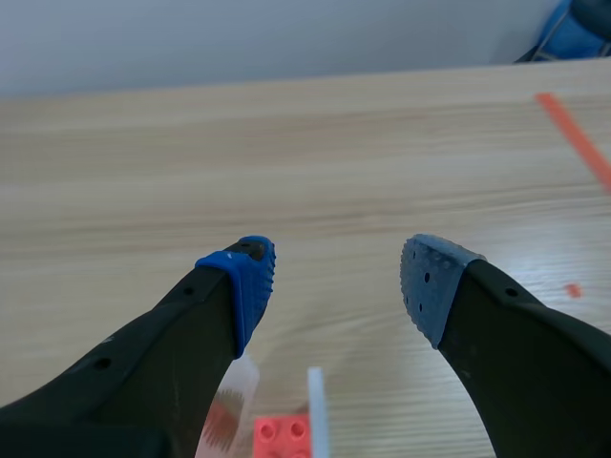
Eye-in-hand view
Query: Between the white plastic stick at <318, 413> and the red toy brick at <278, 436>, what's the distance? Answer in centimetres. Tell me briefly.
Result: Looks like 3.6 cm.
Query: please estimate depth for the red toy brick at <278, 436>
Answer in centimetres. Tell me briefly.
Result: The red toy brick at <278, 436> sits about 18.8 cm away.
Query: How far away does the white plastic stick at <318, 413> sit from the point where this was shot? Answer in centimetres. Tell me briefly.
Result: Estimated at 21.8 cm.
